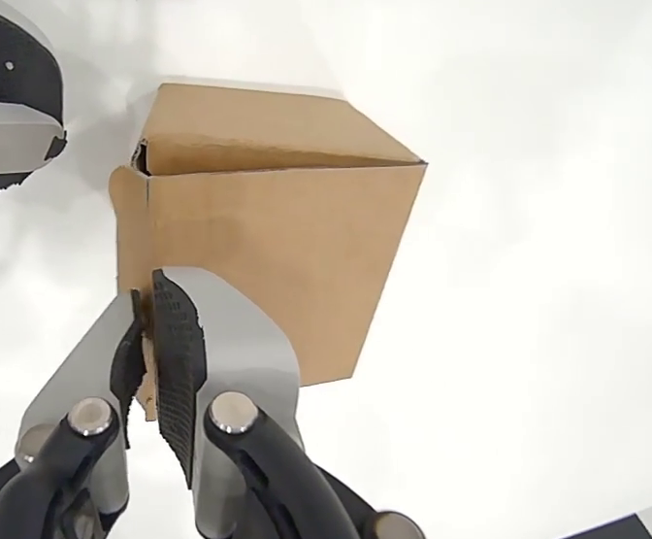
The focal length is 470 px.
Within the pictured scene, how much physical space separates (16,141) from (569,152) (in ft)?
0.782

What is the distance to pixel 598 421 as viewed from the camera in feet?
1.193

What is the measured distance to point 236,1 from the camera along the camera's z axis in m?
0.183

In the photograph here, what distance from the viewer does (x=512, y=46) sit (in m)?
0.219

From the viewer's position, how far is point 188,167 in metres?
0.128

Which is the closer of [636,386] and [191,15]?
[191,15]

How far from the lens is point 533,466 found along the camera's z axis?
381mm

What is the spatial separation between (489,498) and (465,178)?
27.5 cm

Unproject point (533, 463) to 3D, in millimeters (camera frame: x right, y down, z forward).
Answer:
(149, 143, 378)

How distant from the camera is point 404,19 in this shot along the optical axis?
203 millimetres

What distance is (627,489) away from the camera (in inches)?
16.52

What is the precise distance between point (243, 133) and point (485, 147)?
5.35 inches

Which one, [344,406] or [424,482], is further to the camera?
[424,482]

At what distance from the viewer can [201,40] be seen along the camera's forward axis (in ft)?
0.611

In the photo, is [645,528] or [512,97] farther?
[645,528]

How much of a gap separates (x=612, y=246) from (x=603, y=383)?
0.107m

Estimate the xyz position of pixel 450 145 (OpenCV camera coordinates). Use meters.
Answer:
(0.053, -0.055, 0.235)

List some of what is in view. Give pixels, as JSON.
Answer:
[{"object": "carton", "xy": [269, 244]}]
